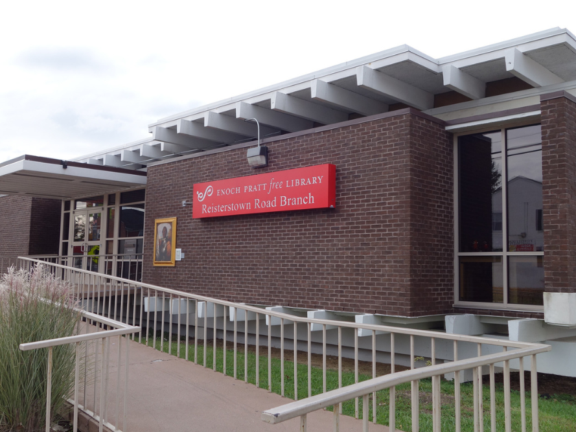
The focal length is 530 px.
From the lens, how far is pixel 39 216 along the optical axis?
1787cm

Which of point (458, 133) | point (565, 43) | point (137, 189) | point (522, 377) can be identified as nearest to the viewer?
point (522, 377)

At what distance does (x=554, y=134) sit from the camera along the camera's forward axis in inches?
297

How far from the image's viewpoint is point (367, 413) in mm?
2433

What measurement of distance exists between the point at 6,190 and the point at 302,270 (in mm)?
10422

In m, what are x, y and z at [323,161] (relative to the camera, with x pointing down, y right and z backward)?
(-0.95, 0.62, -9.29)

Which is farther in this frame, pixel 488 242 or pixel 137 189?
pixel 137 189

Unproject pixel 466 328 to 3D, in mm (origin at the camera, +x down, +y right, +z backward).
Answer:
(1719, 2741, -8209)

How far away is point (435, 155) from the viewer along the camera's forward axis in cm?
870

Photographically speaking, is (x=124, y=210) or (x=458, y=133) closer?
(x=458, y=133)

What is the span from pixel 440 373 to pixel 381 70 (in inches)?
281

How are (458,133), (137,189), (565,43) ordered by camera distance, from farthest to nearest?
1. (137,189)
2. (458,133)
3. (565,43)

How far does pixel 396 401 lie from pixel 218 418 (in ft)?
8.07

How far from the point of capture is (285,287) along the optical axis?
9.63 metres

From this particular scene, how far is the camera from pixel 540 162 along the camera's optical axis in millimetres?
8259

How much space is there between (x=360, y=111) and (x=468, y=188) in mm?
2753

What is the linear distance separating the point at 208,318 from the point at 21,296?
21.2 feet

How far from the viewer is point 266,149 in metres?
10.1

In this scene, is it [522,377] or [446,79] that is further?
[446,79]

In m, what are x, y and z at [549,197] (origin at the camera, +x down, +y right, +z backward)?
(-0.26, 3.67, -7.54)

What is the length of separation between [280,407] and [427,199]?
6.72 m

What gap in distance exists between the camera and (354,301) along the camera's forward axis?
8.61 metres

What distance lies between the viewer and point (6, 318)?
490cm
